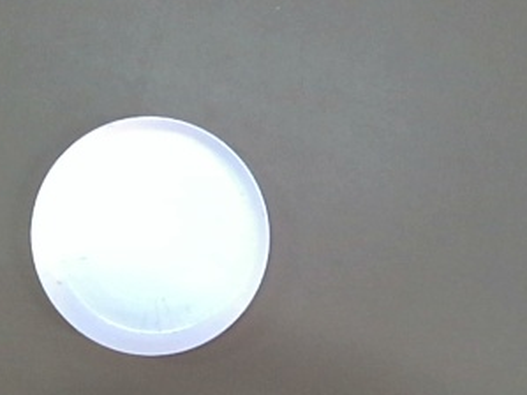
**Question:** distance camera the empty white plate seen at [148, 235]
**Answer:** 54 centimetres from the camera.

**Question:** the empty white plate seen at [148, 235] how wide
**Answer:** Approximately 19 centimetres.

